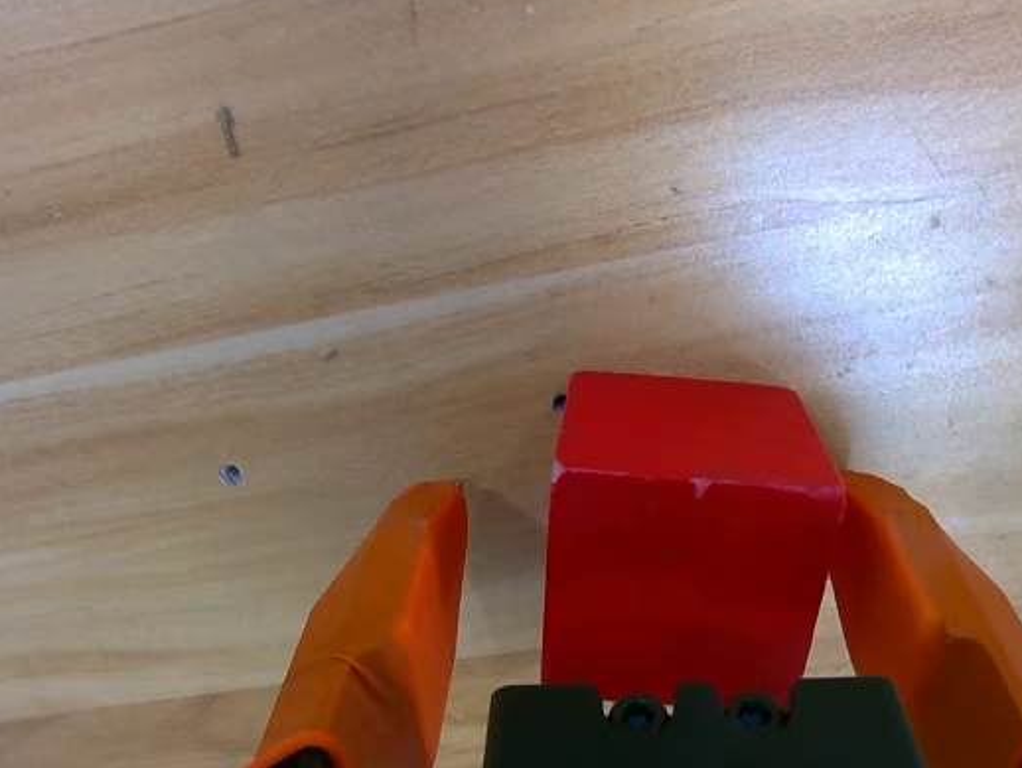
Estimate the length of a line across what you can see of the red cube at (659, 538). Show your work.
Real span ≈ 4.0 cm
Edge pixels: (548, 530), (831, 552)
Apparent span = √((831 − 548)² + (552 − 530)²) = 284 px
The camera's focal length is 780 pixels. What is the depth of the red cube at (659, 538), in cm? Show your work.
Depth = focal length × real span / apparent span = 780 × 4.0 / 284 = 11.0 cm
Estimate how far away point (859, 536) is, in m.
0.128
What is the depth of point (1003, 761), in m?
0.090
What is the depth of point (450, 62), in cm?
11.8
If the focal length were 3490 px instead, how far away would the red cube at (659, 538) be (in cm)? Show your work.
Depth = focal length × real span / apparent span = 3490 × 4.0 / 284 = 49.2 cm
